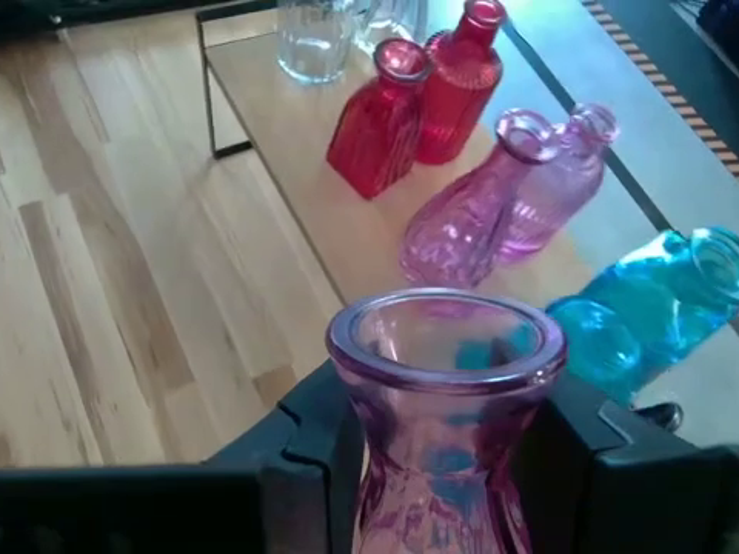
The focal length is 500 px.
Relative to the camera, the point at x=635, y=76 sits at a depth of 214.0 centimetres.
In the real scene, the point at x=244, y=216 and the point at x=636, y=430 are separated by 50.0 centimetres, point to point.
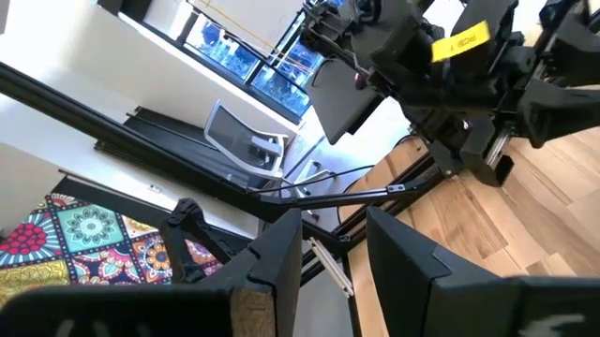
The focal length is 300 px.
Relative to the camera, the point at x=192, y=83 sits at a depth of 343.8 centimetres.
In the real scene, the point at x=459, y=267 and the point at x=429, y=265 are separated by 0.6 centimetres, point to point.
